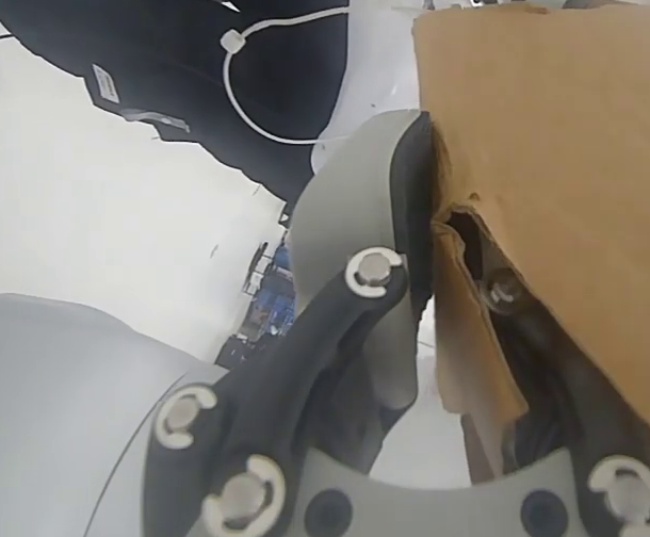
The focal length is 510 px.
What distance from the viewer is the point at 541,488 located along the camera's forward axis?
61 mm

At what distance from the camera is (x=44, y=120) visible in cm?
169.1

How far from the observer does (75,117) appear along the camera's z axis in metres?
1.840

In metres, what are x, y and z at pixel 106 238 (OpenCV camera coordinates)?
(-0.989, -0.151, 2.593)

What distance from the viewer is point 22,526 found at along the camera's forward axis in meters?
0.392

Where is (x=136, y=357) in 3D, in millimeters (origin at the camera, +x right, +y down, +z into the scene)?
(-144, 66, 456)

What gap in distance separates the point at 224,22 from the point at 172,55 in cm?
8.8

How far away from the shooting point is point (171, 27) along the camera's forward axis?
0.747 metres

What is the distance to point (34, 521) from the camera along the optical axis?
39.2cm

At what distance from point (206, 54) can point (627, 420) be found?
0.781 m

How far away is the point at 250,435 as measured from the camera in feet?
0.245

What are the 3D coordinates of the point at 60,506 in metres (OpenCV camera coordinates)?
(-0.166, 0.150, 0.393)

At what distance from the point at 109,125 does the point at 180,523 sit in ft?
7.388

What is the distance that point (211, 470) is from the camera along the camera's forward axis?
7.5cm

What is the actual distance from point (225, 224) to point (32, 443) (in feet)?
14.371

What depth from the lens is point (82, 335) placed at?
0.465 meters
